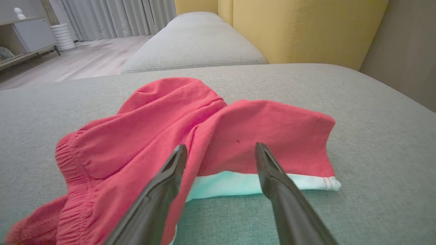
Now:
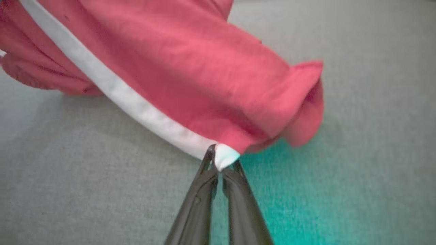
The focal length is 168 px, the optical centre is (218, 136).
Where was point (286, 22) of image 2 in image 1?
[233, 89]
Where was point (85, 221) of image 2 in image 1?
out of view
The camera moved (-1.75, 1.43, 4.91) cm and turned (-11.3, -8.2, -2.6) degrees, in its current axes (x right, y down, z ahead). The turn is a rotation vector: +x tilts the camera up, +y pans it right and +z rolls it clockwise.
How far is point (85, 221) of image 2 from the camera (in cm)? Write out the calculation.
Same point in image 1: out of view, so can't triangulate
Depth: about 10.7 cm
